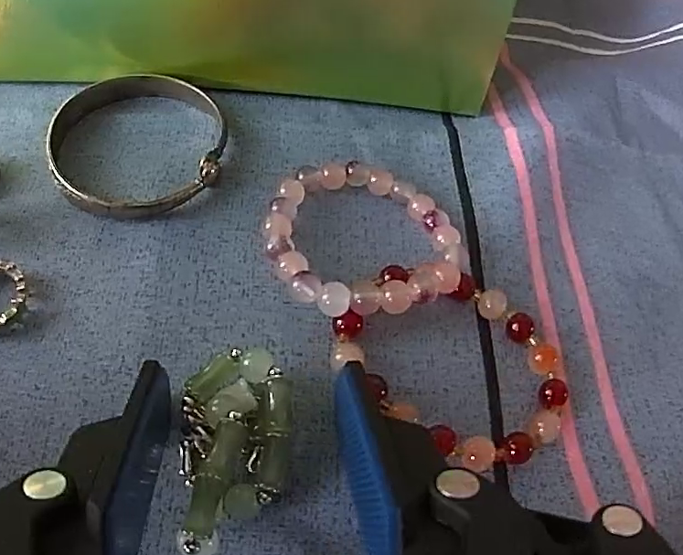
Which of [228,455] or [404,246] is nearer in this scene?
[228,455]

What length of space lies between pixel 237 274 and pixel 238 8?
8.4 cm

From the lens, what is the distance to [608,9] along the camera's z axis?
260mm

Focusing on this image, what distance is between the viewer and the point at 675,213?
0.185 meters

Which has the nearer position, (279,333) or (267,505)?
(267,505)

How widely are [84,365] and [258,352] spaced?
4.4 centimetres

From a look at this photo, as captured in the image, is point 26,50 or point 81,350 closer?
point 81,350

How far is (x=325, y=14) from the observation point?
16.1cm

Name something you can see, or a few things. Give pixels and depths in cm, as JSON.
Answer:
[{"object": "blue cloth", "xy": [673, 211], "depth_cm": 18.6}]

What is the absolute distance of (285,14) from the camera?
0.528 feet

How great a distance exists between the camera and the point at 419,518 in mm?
76

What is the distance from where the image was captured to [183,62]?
176mm

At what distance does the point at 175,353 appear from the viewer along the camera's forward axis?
0.132m

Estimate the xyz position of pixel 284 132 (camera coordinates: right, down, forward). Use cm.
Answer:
(-1.8, -4.8, 18.1)

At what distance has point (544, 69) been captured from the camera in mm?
215

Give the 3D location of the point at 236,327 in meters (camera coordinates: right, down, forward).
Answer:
(-0.026, 0.013, 0.139)

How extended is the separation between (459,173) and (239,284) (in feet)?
0.267

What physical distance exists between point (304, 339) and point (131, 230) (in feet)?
0.192
